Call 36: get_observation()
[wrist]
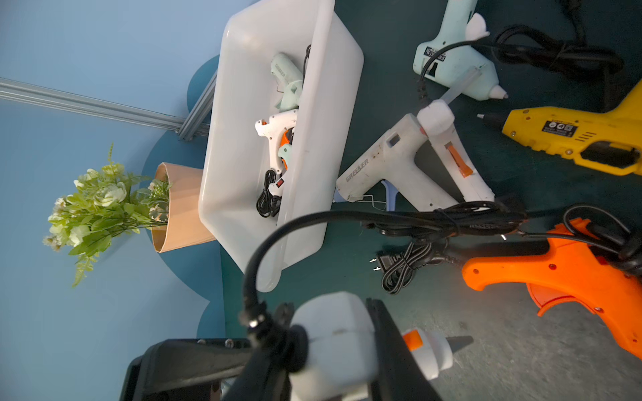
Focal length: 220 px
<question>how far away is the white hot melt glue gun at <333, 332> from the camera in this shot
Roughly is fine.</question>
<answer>0.07 meters</answer>
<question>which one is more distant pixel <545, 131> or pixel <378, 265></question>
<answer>Pixel <378, 265></answer>
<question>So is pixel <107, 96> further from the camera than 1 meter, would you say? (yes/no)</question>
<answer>No</answer>
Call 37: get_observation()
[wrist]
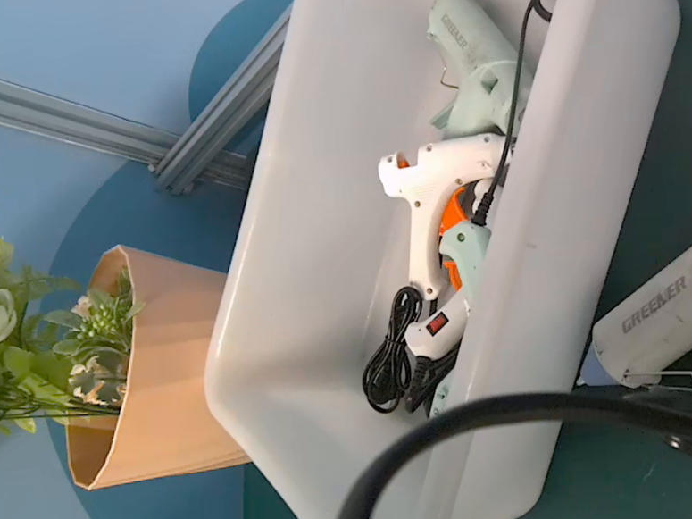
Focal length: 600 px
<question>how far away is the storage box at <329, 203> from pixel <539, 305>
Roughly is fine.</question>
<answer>0.26 meters</answer>
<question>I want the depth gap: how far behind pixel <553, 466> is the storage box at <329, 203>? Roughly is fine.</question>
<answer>0.17 meters</answer>
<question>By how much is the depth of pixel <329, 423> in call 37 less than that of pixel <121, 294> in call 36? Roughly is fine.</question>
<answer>0.08 meters</answer>
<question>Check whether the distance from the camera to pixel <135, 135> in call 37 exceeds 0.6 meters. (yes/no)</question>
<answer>Yes</answer>
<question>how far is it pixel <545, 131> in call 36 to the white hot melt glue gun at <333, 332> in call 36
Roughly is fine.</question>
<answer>0.25 meters</answer>
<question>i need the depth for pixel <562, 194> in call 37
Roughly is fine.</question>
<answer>0.30 meters</answer>
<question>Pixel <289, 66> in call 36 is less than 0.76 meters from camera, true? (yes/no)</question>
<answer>Yes</answer>
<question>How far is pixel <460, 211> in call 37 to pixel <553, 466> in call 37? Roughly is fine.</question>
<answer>0.18 meters</answer>
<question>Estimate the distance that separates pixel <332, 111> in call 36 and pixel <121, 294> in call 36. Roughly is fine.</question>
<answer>0.69 meters</answer>
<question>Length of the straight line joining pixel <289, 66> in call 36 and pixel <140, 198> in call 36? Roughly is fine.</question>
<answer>0.43 meters</answer>
